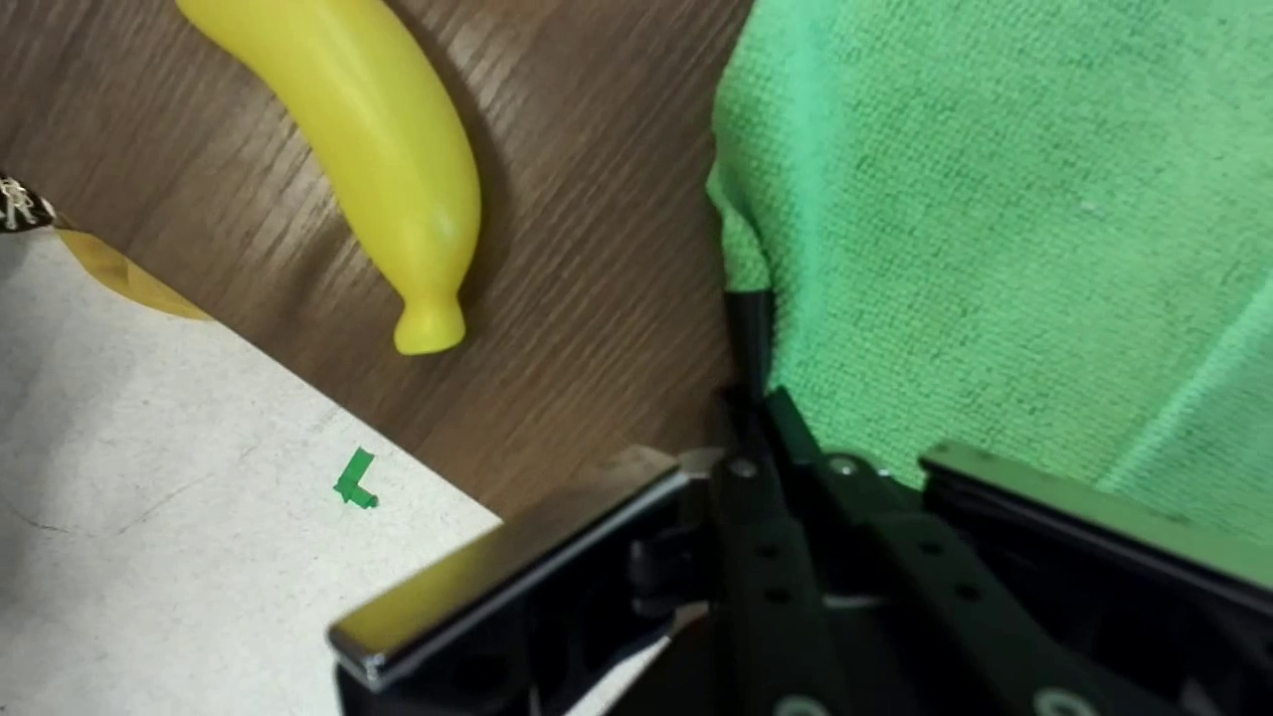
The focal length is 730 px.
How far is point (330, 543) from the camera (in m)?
0.970
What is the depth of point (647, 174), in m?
0.175
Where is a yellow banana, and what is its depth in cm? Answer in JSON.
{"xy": [398, 170], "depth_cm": 15.3}
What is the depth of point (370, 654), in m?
0.082
